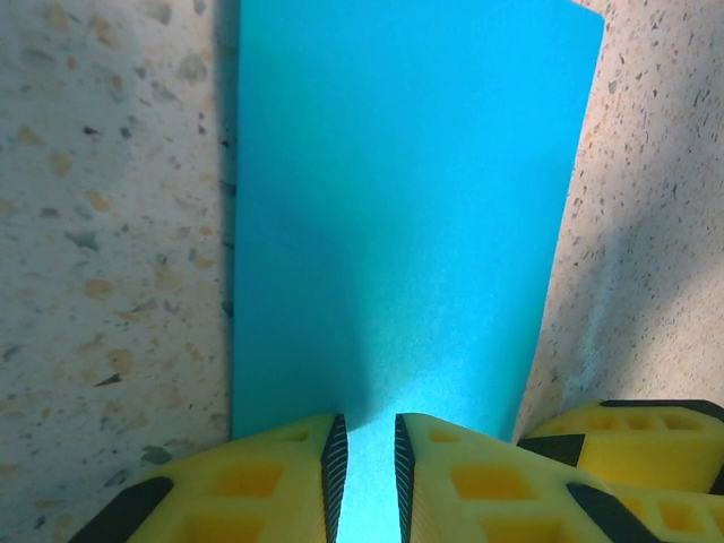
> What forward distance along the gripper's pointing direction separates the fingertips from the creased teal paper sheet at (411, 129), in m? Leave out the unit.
0.017
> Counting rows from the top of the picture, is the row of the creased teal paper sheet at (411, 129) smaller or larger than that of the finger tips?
smaller
